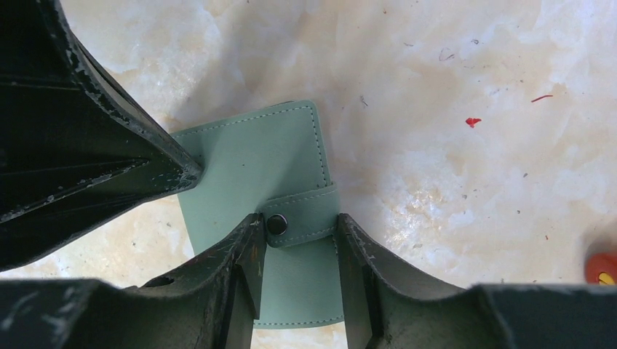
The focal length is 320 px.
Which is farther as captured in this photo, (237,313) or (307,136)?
(307,136)

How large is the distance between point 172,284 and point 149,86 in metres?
0.130

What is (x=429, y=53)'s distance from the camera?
0.144 meters

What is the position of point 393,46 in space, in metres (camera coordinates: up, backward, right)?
(0.060, -0.146, 0.040)

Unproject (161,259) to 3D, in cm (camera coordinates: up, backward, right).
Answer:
(-4.7, -17.9, -8.4)

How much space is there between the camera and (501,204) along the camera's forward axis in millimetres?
151

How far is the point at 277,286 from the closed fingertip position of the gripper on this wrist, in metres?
0.034

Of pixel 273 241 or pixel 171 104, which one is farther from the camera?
pixel 171 104

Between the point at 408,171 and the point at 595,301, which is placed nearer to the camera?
the point at 595,301

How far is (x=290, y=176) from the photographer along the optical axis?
0.147 m

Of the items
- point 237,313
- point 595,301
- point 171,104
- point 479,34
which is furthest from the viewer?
point 171,104

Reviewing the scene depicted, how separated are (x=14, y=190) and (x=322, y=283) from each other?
11.7 cm

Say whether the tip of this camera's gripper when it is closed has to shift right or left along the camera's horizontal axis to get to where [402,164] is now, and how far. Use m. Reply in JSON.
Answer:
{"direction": "right", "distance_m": 0.050}

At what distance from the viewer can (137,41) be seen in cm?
16.1

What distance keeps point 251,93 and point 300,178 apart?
0.051m

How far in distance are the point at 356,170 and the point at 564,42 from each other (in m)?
0.107

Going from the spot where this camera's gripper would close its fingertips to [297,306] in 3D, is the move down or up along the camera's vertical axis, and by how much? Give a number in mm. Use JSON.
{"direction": "down", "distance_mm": 41}

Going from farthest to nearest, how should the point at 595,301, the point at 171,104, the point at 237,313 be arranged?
the point at 171,104 → the point at 237,313 → the point at 595,301

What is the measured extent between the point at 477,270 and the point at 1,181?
0.620ft

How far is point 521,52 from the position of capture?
0.458ft

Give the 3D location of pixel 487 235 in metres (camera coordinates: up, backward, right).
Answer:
(-0.029, -0.154, 0.088)

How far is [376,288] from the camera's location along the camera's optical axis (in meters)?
0.069

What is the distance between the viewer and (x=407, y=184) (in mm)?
155

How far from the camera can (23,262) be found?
0.314ft

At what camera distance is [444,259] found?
15.8 cm

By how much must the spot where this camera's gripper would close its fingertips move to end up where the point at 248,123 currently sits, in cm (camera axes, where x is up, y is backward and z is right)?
(4.6, -0.5, -2.5)

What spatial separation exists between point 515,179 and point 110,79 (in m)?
0.174
